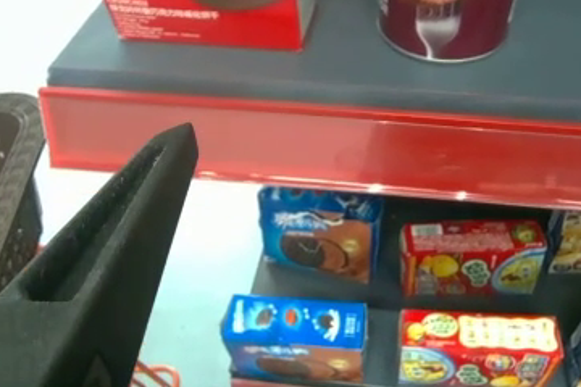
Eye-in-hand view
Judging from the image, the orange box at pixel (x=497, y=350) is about 13.8cm long.
